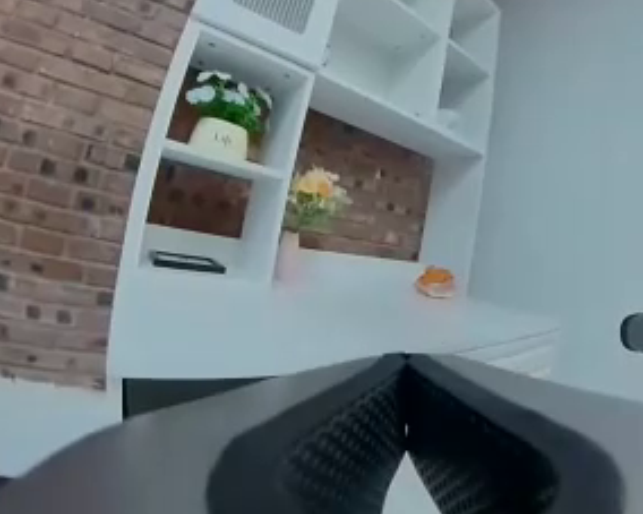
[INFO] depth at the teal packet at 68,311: Not in the image
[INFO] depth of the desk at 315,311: 65 centimeters
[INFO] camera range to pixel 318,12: 68 centimeters
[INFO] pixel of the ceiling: Not found
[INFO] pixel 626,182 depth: 90 centimeters
